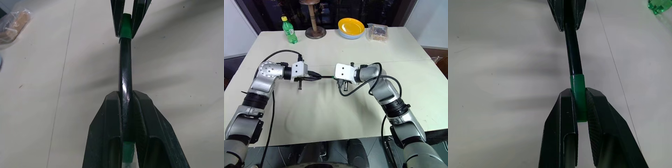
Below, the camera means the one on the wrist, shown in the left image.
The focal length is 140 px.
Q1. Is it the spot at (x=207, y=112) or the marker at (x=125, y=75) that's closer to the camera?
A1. marker at (x=125, y=75)

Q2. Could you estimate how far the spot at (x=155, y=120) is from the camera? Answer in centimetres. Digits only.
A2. 6.6

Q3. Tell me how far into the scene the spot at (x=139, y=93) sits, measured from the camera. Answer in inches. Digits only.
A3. 3.5

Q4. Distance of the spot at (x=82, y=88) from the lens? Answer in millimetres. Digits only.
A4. 234

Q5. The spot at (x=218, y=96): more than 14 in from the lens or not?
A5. nope

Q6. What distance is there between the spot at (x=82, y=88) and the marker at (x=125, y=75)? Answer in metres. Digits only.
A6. 0.148

